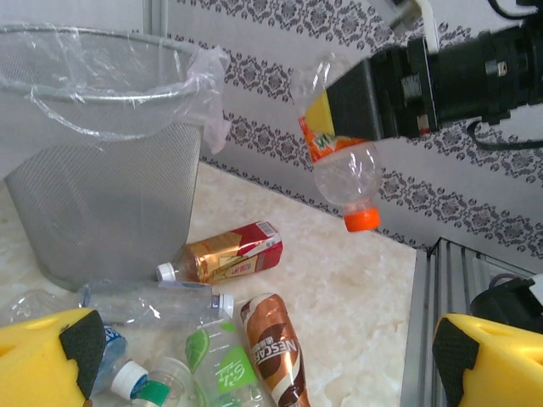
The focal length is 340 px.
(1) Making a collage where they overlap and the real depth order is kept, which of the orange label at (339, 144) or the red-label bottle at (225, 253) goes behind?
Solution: the red-label bottle
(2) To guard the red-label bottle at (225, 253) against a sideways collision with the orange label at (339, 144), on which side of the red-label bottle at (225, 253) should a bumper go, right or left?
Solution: right
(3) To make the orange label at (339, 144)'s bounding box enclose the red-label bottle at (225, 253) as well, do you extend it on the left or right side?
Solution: left
